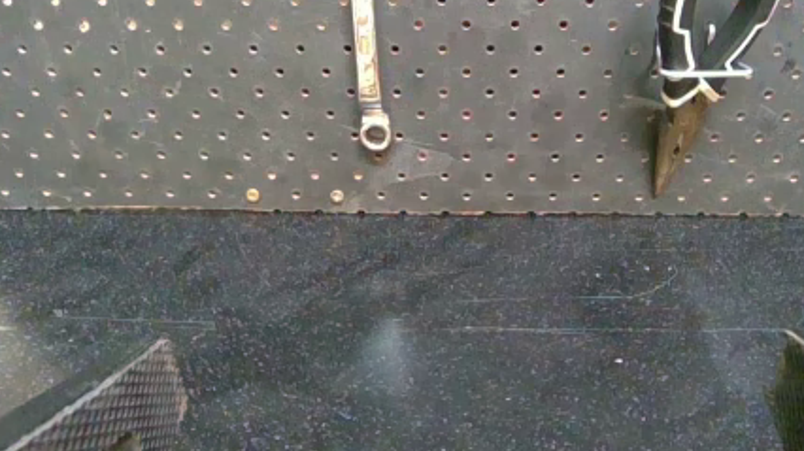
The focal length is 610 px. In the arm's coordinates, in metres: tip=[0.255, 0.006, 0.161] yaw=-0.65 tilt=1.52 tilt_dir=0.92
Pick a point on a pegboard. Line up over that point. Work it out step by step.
Pegboard: at (95, 14)
Where the gripper would land: below the picture
Offset right in the picture ≈ -0.216 m
Offset up in the picture ≈ 0.244 m
Picture right, in the arm's axes = (cos(yaw), sin(yaw)) = (cos(-0.65), sin(-0.65)) = (0.796, -0.605)
Picture up, in the arm's axes = (-sin(yaw), cos(yaw)) = (0.605, 0.796)
Move = offset right * picture right + offset up * picture up = -0.216 * (0.796, -0.605) + 0.244 * (0.605, 0.796) = (-0.024, 0.325) m
Goal = tip + move = (0.255, 0.006) + (-0.024, 0.325) = (0.231, 0.331) m
Distance to move = sqrt((-0.024)^2 + 0.325^2) = 0.326 m
Already lined up (within 0.02 m)? 0.326 >= 0.02, so no
